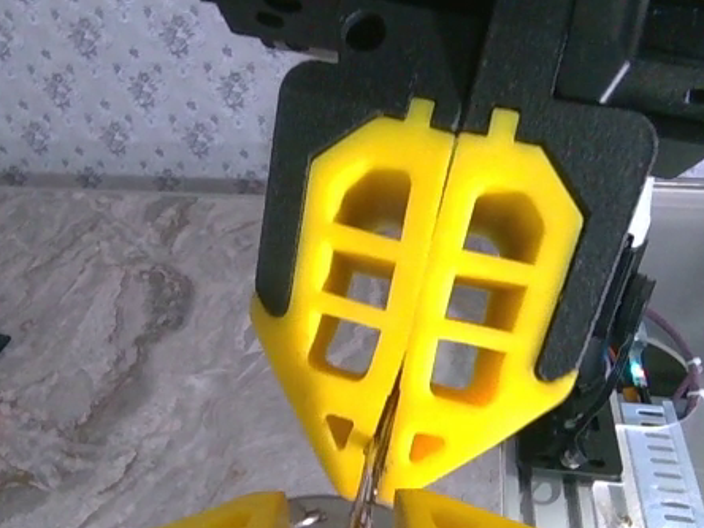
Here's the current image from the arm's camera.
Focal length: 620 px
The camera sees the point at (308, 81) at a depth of ninety-one millimetres.
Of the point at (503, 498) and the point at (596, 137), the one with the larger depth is the point at (503, 498).
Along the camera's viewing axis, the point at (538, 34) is eighty-five millimetres out.
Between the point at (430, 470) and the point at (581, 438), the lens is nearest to the point at (430, 470).
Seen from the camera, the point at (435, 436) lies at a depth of one hundred two millimetres.
